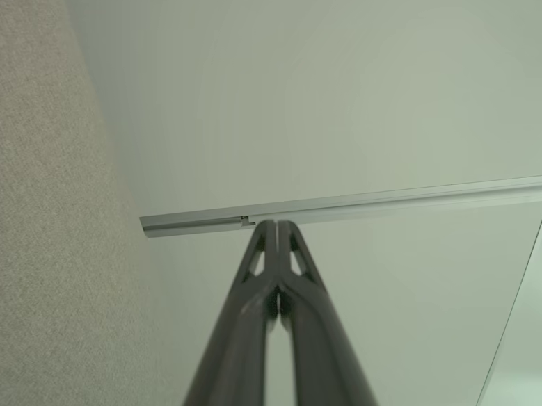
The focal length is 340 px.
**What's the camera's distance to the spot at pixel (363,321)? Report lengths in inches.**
approximately 39.8 in

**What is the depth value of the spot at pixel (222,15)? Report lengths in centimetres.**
approximately 60.0 cm

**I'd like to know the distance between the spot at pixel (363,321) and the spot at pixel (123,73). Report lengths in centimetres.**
approximately 89.8 cm

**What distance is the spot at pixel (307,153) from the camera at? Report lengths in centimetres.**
approximately 73.9 cm

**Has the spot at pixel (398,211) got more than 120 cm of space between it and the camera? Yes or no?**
no

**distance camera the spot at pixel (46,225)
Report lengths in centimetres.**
approximately 24.8 cm

